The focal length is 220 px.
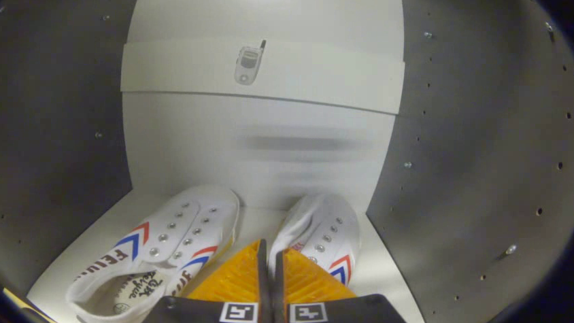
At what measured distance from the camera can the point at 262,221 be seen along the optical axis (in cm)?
25.9

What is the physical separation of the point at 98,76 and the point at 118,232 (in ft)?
0.650

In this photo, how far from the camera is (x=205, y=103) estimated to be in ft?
0.733

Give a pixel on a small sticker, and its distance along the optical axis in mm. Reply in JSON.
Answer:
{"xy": [247, 63], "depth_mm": 208}

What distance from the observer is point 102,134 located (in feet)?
0.625

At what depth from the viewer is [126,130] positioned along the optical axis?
0.230 metres

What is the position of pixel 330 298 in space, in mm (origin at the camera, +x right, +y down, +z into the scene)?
(20, 70, 80)

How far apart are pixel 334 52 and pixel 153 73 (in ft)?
0.670

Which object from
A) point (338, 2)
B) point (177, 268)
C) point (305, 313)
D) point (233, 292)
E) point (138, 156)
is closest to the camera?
point (305, 313)

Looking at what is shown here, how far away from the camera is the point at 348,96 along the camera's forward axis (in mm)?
226

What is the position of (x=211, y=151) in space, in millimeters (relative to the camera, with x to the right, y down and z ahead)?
(-87, -12, 248)

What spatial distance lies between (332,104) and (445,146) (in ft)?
0.417

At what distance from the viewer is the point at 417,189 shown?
18.8 centimetres

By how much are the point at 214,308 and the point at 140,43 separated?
0.963 feet

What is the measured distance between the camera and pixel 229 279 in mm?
95

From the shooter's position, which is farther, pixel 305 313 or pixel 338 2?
pixel 338 2

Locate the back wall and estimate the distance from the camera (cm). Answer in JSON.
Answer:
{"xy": [256, 152], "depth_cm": 25.0}

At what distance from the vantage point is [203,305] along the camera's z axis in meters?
0.064

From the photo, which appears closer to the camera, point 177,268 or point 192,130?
point 177,268
